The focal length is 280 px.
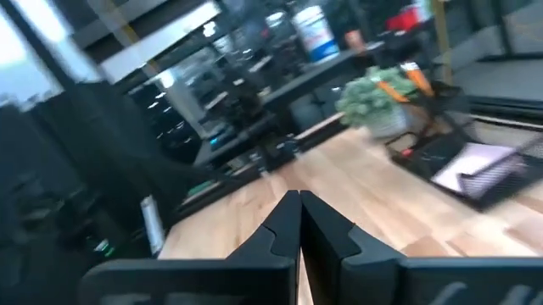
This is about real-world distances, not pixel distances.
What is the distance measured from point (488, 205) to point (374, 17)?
3.06 meters

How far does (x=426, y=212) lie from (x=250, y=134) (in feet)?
1.60

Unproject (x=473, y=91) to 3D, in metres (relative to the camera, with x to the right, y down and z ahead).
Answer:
(1.710, -0.546, 2.377)

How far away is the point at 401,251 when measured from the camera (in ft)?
1.04

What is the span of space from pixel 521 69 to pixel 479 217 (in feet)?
9.19

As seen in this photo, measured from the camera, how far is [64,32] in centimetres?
237.5

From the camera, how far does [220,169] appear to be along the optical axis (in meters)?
1.05

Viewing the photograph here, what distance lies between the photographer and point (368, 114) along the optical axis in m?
0.54

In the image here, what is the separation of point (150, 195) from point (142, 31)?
8.389 ft

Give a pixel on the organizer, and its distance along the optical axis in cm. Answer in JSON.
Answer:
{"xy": [475, 173], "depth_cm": 29.7}

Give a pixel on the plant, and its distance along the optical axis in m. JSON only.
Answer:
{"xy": [377, 97], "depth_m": 0.525}

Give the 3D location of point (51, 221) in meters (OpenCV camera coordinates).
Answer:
(-0.524, 0.158, 0.636)

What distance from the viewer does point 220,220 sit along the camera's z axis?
0.64 m

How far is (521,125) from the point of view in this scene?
1.302 feet

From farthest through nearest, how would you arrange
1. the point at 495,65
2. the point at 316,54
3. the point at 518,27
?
the point at 518,27
the point at 495,65
the point at 316,54

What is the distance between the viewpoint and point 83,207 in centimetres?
78.8

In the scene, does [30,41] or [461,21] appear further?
[461,21]

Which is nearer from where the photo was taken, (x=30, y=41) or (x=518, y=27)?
(x=30, y=41)

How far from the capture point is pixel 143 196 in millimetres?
734
